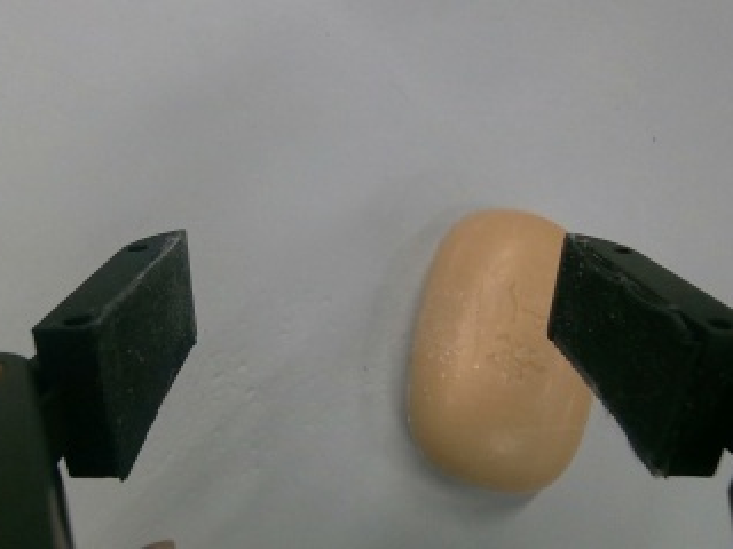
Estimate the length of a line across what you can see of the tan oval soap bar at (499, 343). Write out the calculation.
Real size ~ 8.9 cm
Opposite edges: (499, 211), (499, 488)
Apparent size = 488 - 211 = 277 px
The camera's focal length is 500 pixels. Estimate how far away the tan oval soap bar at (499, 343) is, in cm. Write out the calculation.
Distance from the camera = focal length * real size / apparent size = 500 * 8.9 / 277 = 16.1 cm
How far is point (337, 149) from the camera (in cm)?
19.9
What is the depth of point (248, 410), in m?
0.17
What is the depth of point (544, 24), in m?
0.22
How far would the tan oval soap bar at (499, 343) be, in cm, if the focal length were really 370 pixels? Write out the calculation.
Distance from the camera = focal length * real size / apparent size = 370 * 8.9 / 277 = 11.9 cm
